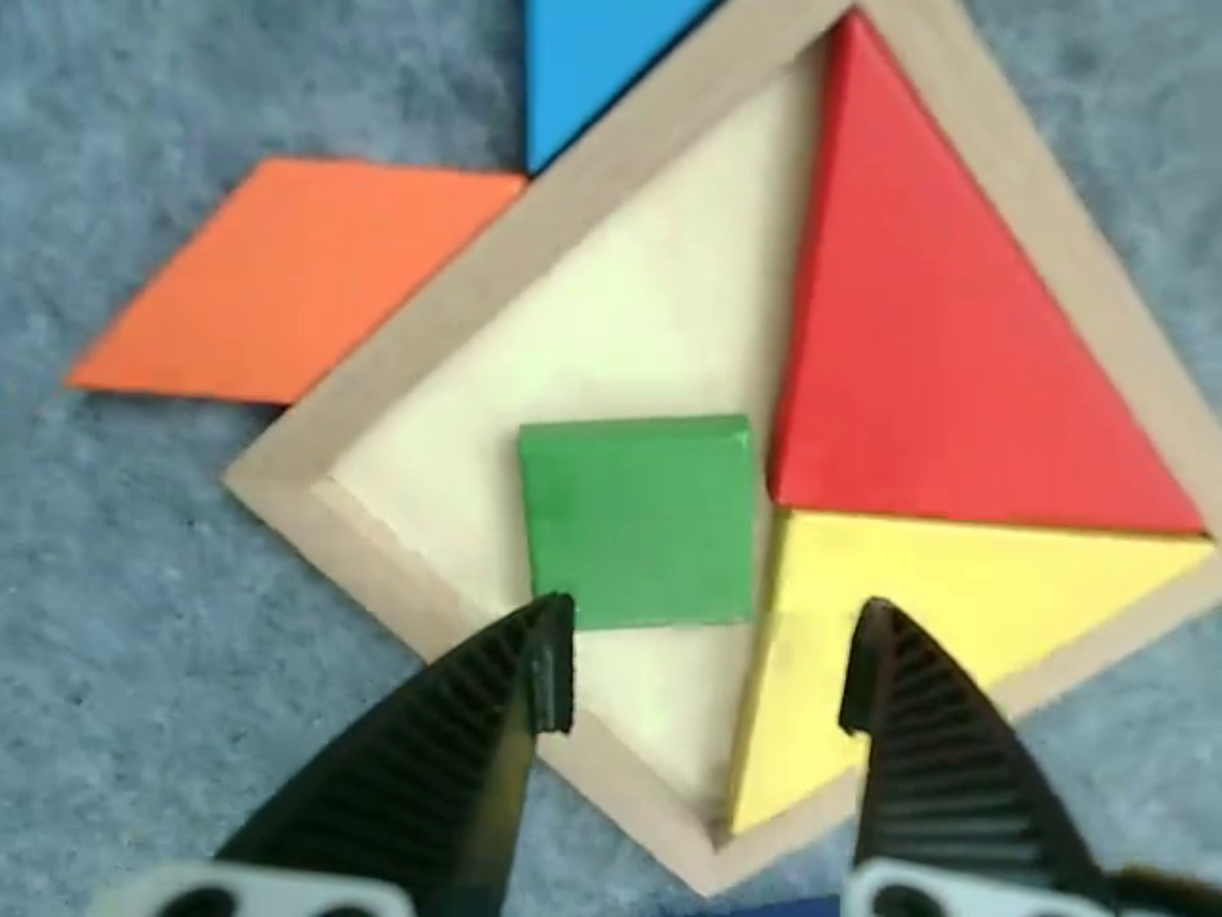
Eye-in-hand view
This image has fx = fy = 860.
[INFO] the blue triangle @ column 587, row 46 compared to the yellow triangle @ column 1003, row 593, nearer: blue triangle
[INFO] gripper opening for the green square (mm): 35
